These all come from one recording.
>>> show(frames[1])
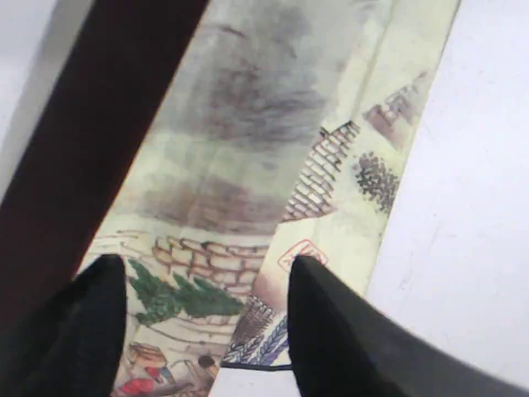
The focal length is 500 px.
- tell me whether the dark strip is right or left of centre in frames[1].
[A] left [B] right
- A
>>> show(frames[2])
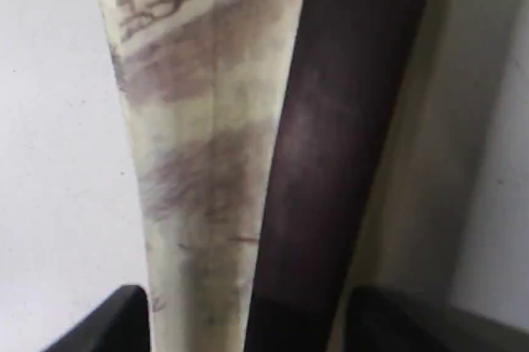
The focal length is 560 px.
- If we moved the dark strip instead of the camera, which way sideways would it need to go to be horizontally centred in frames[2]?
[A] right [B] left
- B
